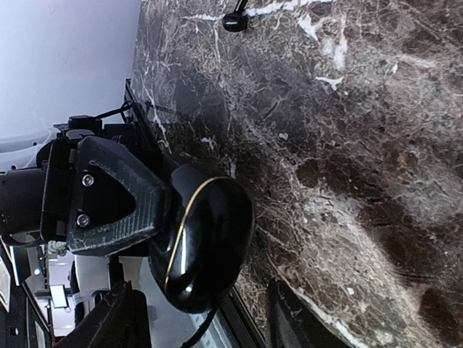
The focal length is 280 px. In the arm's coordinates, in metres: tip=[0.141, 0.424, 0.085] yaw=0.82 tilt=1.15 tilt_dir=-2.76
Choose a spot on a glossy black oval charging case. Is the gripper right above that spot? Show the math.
Glossy black oval charging case: pixel (206, 239)
Spot straight below the gripper: (199, 295)
Error right in the image: about 0.011 m
Error up in the image: about 0.027 m
Image right, in the arm's axes = (cos(yaw), sin(yaw)) = (cos(0.82), sin(0.82)) = (0.682, 0.731)
Image up, in the arm's axes = (-sin(yaw), cos(yaw)) = (-0.731, 0.682)
Move = error right * image right + error up * image up = 0.011 * (0.682, 0.731) + 0.027 * (-0.731, 0.682) = (-0.012, 0.026) m
Goal = tip + move = (0.141, 0.424) + (-0.012, 0.026) = (0.129, 0.450) m
Length of the move = sqrt((-0.012)^2 + 0.026^2) = 0.029 m
Lined up (within 0.02 m)? 0.029 >= 0.02, so no
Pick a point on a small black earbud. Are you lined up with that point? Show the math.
Small black earbud: pixel (234, 18)
Spot straight below the gripper: (199, 295)
Error right in the image: about -0.073 m (measured parallel to the ground, though from here the point appears right of the landing spot)
Error up in the image: about 0.146 m
Image right, in the arm's axes = (cos(yaw), sin(yaw)) = (cos(0.82), sin(0.82)) = (0.682, 0.731)
Image up, in the arm's axes = (-sin(yaw), cos(yaw)) = (-0.731, 0.682)
Move = error right * image right + error up * image up = -0.073 * (0.682, 0.731) + 0.146 * (-0.731, 0.682) = (-0.157, 0.046) m
Goal = tip + move = (0.141, 0.424) + (-0.157, 0.046) = (-0.016, 0.470) m
Length of the move = sqrt((-0.157)^2 + 0.046^2) = 0.164 m
Lined up (within 0.02 m)? 0.164 >= 0.02, so no
